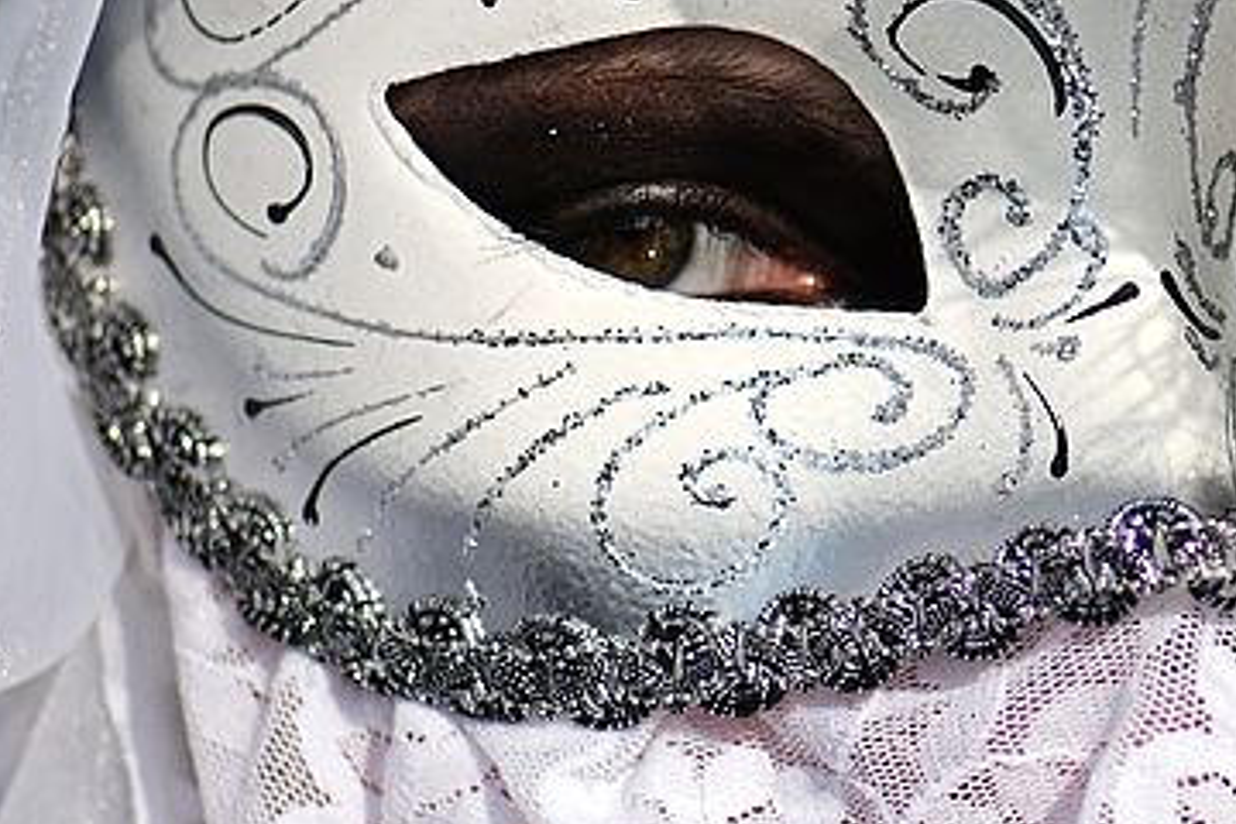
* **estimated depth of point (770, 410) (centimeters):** 51.5
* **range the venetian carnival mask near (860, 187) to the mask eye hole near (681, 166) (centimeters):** 1.9
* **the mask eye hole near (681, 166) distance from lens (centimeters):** 52.0
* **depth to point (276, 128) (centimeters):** 51.9
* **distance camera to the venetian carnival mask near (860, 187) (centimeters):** 52.0
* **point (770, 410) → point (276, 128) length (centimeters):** 6.1
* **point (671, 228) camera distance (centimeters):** 52.3
